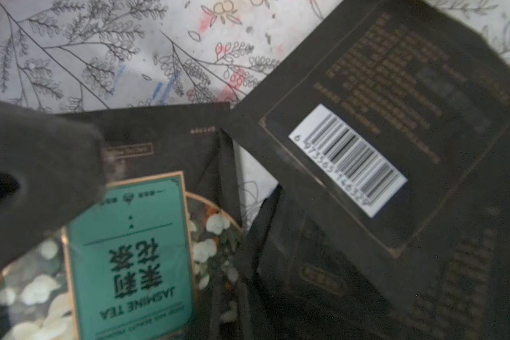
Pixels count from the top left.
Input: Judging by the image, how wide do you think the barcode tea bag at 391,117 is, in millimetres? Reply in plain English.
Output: The true width of the barcode tea bag at 391,117 is 82 millimetres.
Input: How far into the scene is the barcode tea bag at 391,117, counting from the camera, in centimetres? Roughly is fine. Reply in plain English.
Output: Seen from the camera, the barcode tea bag at 391,117 lies at a depth of 9 centimetres.
